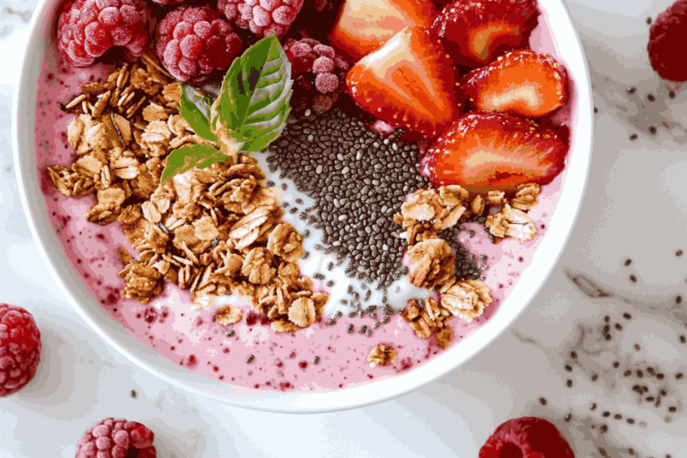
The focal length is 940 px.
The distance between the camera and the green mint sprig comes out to 22.1 centimeters.
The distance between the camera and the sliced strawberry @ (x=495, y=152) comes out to 23.0 centimeters.
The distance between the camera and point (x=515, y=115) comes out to 23.1 centimeters.
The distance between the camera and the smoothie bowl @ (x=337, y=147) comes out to 23.9 centimeters.
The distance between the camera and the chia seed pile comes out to 23.7 centimeters.
